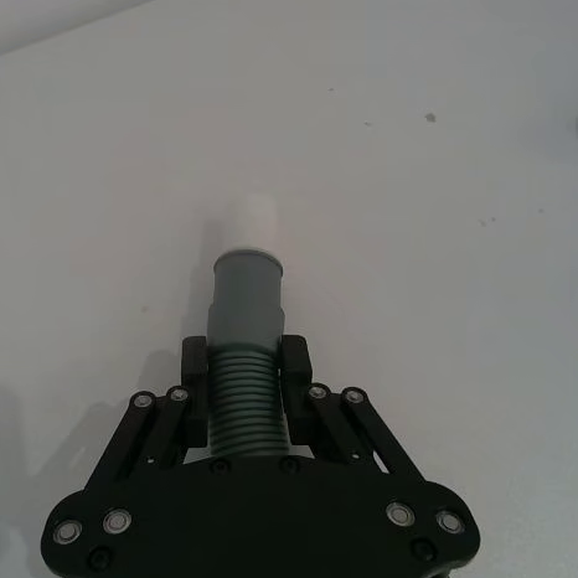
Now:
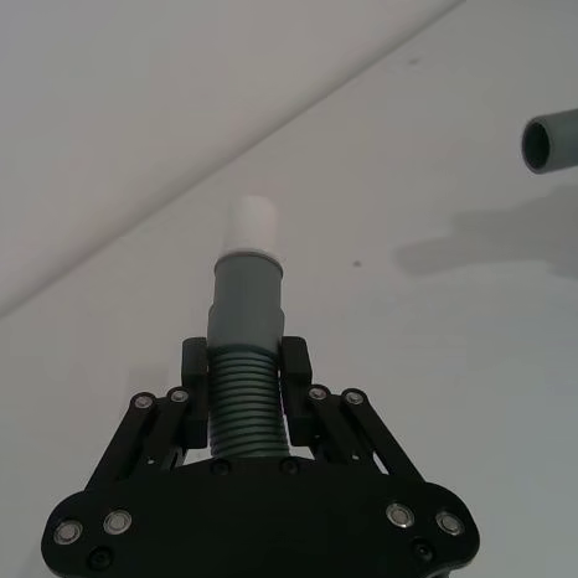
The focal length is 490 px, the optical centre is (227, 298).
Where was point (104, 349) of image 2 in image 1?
[65, 167]
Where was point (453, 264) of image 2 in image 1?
[549, 148]
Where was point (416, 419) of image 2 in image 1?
[456, 334]
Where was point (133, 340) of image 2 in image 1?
[104, 163]
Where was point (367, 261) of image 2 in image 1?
[434, 121]
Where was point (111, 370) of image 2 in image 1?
[67, 195]
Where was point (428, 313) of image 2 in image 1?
[502, 203]
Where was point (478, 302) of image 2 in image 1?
[573, 201]
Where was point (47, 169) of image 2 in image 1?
out of view
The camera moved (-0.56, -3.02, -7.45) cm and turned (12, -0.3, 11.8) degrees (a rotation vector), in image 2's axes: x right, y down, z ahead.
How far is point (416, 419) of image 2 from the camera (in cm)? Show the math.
Same point in image 1: (456, 334)
Lens distortion: small
With the camera's turn undone = (456, 334) rotated by (-12, 0.3, -11.8) degrees = (479, 389)
Shift in x = 479 - 416 = 63 px
Pixels from centre = 479 - 227 = 252 px
Depth = (focal length × move right - pixels from centre × move ahead) / shift = (490 × (-0.56) - 252 × (-7.45)) / 63 = (-274.4 - (-1877.4)) / 63 = 1603 / 63 = 25.4 cm
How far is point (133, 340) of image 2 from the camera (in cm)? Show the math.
Same point in image 1: (104, 163)
Lens distortion: small
With the camera's turn undone = (104, 163) rotated by (-12, 0.3, -11.8) degrees = (96, 295)
Shift in y = 295 - 340 = -45 px
Pixels from centre = 295 - 298 = -3 px
Depth = (focal length × move down - pixels from centre × move ahead) / shift = (490 × (-3.02) - (-3) × (-7.45)) / (-45) = (-1479.8 - 22.35) / (-45) = -1502.15 / (-45) = 33.4 cm
